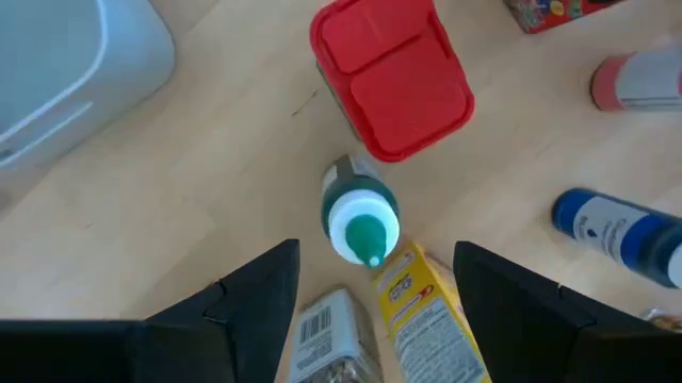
the green-capped bottle located at [362, 221] depth estimate = 12.8 centimetres
pixel [615, 86] camera range = 19.9 centimetres
est. distance pixel [517, 113] to the green-capped bottle located at [362, 221] = 15.3 centimetres
